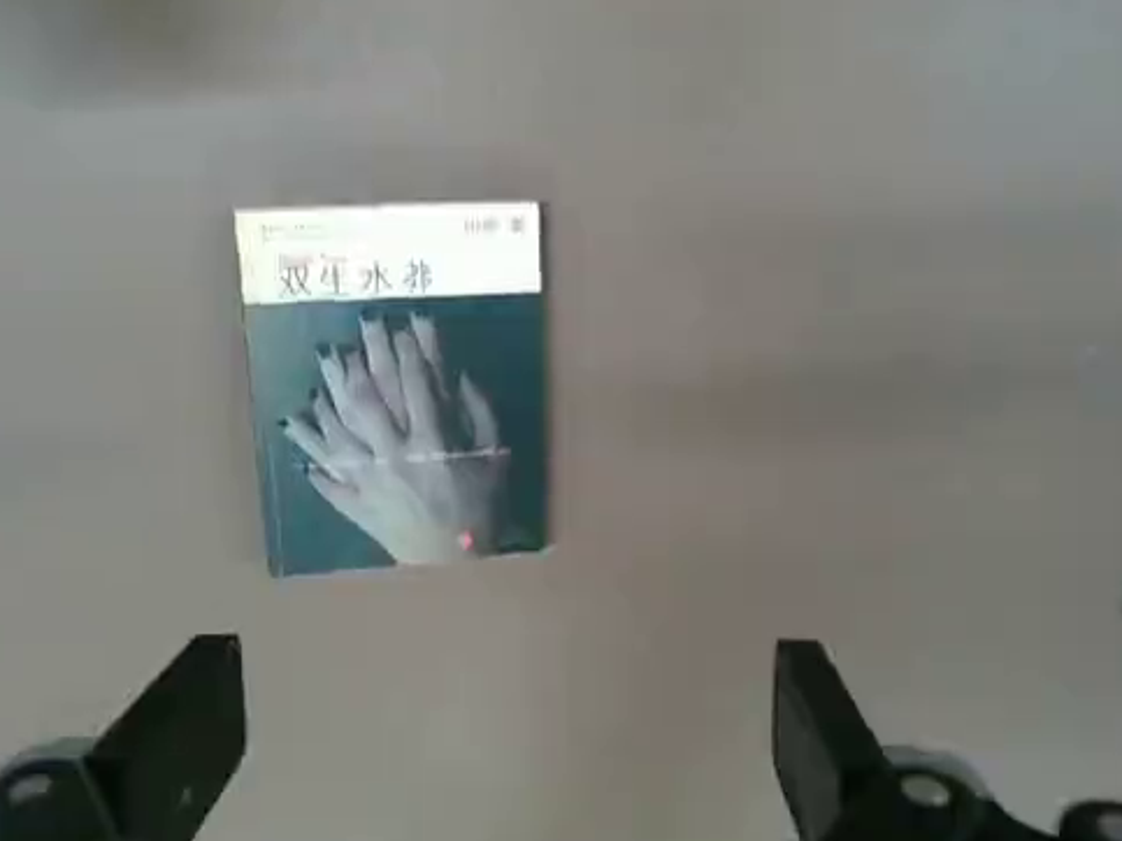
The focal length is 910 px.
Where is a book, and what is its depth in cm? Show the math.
Location: (396, 324)
Endpoints: (387, 206), (402, 563)
Apparent size = √((402 − 387)² + (563 − 206)²) = 357 px
Actual size ≈ 20.8 cm
Distance from the camera = focal length × actual size ÷ apparent size = 910 × 20.8 ÷ 357 = 53.0 cm
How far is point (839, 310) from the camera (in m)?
0.521
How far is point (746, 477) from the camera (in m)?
0.546
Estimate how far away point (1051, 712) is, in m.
0.580
